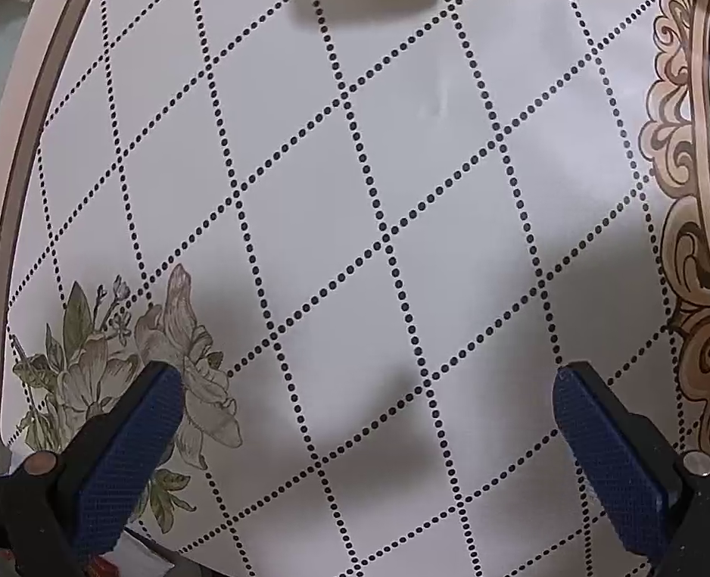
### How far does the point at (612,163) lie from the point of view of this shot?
Approximately 17.6 cm.

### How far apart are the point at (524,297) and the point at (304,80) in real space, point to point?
Close to 13.4 cm.

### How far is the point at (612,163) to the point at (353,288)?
~12.7 cm

